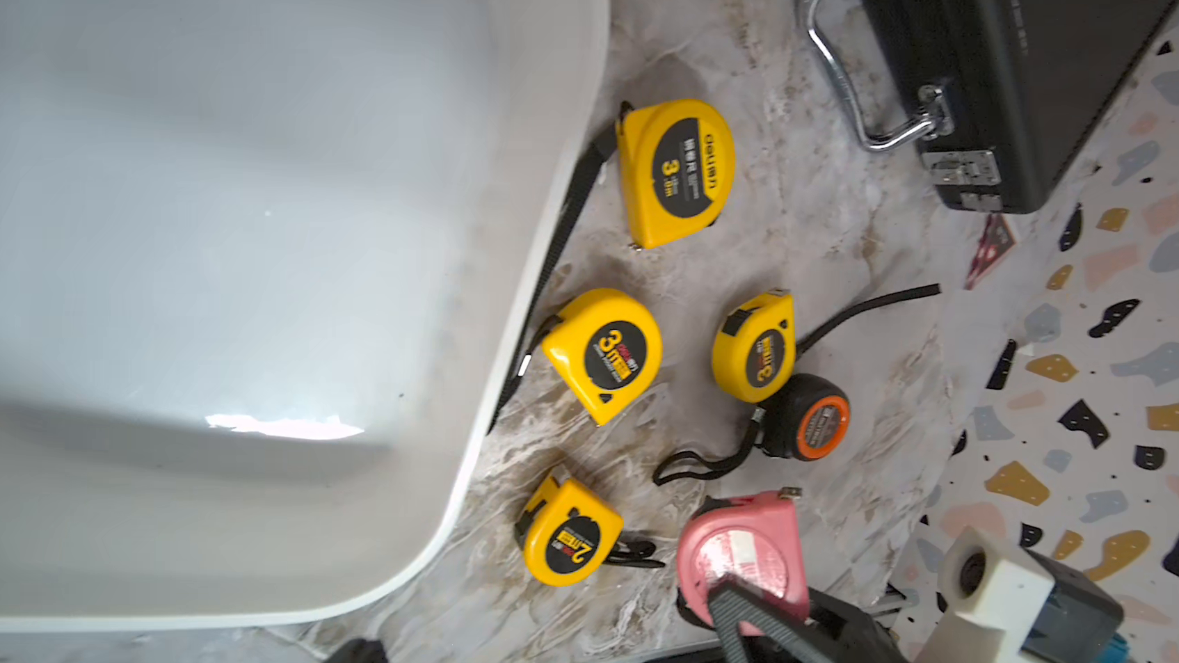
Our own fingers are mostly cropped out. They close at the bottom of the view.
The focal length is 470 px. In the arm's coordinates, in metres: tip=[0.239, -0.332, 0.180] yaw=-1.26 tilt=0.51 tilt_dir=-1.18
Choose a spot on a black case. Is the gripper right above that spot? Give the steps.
Black case: at (1031, 36)
Spot straight below the gripper: (482, 435)
Gap right in the image ≈ 0.287 m
Gap up in the image ≈ 0.139 m
Image right, in the arm's axes = (cos(yaw), sin(yaw)) = (cos(-1.26), sin(-1.26)) = (0.306, -0.952)
Image up, in the arm's axes = (-sin(yaw), cos(yaw)) = (0.952, 0.306)
Move = gap right × image right + gap up × image up = 0.287 × (0.306, -0.952) + 0.139 × (0.952, 0.306) = (0.220, -0.231) m
Target = tip + move = (0.239, -0.332) + (0.220, -0.231) = (0.459, -0.563) m
Distance to move = √(0.220² + (-0.231)²) = 0.319 m
Lined up (within 0.02 m)? 0.319 ≥ 0.02, so no
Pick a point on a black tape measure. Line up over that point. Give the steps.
Black tape measure: at (799, 419)
Spot straight below the gripper: (482, 435)
Gap right in the image ≈ 0.209 m
Gap up in the image ≈ -0.058 m (measured parallel to the ground, though from here the point appears above the landing spot)
Image right, in the arm's axes = (cos(yaw), sin(yaw)) = (cos(-1.26), sin(-1.26)) = (0.306, -0.952)
Image up, in the arm's axes = (-sin(yaw), cos(yaw)) = (0.952, 0.306)
Move = gap right × image right + gap up × image up = 0.209 × (0.306, -0.952) + (-0.058) × (0.952, 0.306) = (0.009, -0.217) m
Target = tip + move = (0.239, -0.332) + (0.009, -0.217) = (0.248, -0.549) m
Distance to move = √(0.009² + (-0.217)²) = 0.217 m
Already lined up (within 0.02 m)? 0.217 ≥ 0.02, so no
